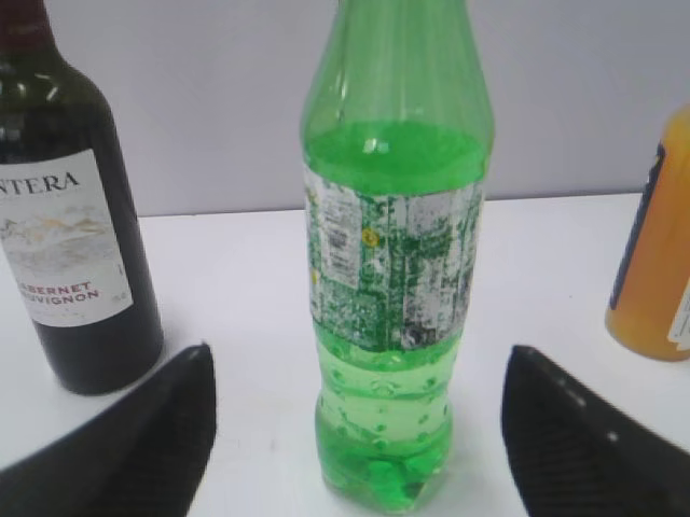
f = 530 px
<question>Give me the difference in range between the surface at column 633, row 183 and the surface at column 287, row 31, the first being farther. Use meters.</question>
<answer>0.117 meters</answer>
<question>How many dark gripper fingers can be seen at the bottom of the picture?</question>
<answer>Two</answer>
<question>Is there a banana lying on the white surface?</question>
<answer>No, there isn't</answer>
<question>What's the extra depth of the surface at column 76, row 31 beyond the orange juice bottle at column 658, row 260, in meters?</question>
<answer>0.080 meters</answer>
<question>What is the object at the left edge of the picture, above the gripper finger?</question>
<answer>A wine bottle</answer>
